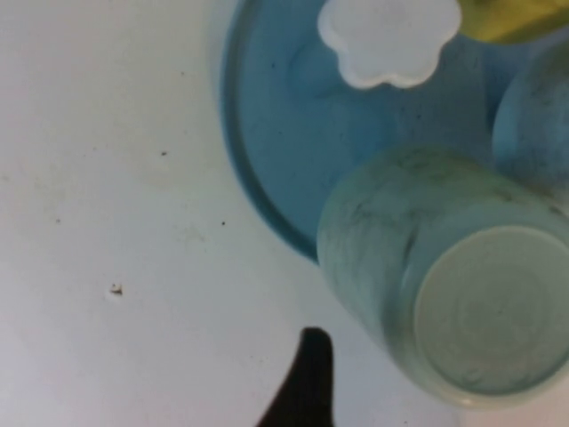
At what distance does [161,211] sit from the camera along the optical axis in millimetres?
280

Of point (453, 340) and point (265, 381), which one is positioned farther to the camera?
point (265, 381)

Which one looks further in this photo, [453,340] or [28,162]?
[28,162]

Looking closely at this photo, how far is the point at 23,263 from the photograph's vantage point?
0.922ft

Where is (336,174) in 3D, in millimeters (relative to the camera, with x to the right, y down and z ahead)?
(28, -26, 282)

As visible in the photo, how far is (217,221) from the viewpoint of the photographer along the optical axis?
283 mm

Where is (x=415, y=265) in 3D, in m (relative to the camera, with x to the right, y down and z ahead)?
(0.037, 0.011, 0.150)

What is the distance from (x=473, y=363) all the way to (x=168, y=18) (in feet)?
0.690

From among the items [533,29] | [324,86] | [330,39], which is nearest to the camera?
[330,39]

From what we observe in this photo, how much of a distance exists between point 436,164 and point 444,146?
0.348 ft

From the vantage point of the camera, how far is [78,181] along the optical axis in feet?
0.904

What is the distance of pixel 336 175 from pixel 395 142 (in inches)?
1.36

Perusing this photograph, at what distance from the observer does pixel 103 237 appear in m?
0.281

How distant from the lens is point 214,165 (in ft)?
0.911

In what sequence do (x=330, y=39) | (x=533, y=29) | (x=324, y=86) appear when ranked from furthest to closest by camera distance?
(x=324, y=86) > (x=533, y=29) > (x=330, y=39)

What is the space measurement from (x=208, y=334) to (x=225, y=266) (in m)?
0.039

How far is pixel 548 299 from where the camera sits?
151 millimetres

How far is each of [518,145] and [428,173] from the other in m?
0.053

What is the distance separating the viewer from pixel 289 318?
29.5 cm

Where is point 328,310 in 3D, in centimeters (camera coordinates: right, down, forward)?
(2.5, 4.7, 29.5)

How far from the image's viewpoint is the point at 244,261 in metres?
0.288

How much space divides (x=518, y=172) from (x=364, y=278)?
0.082 metres

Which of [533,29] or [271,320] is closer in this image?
[533,29]
